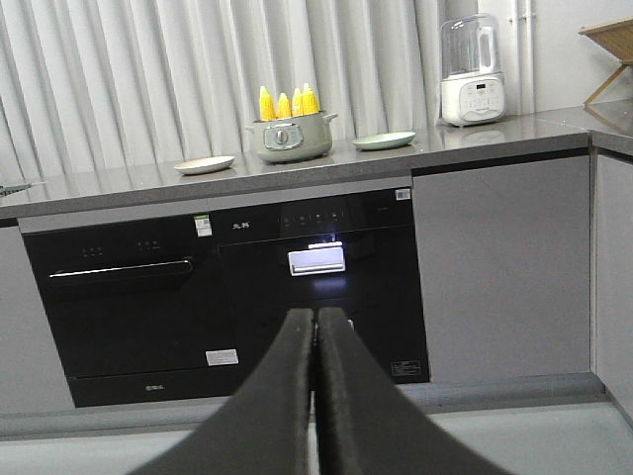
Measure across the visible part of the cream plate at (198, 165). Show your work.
Actual size ≈ 17.7 cm
Endpoints: (176, 169), (232, 161)
Apparent size = sqrt((232 - 176)^2 + (169 - 161)^2) = 57 px
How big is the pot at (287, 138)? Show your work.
Actual size ≈ 22.7 cm
Endpoints: (257, 143), (329, 132)
Apparent size = sqrt((329 - 257)^2 + (143 - 132)^2) = 73 px
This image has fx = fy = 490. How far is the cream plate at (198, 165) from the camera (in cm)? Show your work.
Distance = focal length * actual size / apparent size = 490 * 17.7 / 57 = 152.2 cm
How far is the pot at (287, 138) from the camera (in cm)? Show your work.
Distance = focal length * actual size / apparent size = 490 * 22.7 / 73 = 152.4 cm
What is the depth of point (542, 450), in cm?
134.5
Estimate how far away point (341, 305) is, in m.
1.49
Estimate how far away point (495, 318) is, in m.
1.46
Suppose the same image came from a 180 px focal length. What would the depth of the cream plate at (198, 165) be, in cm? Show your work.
Distance = focal length * actual size / apparent size = 180 * 17.7 / 57 = 55.9 cm
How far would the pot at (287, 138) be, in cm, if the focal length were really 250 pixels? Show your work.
Distance = focal length * actual size / apparent size = 250 * 22.7 / 73 = 77.7 cm
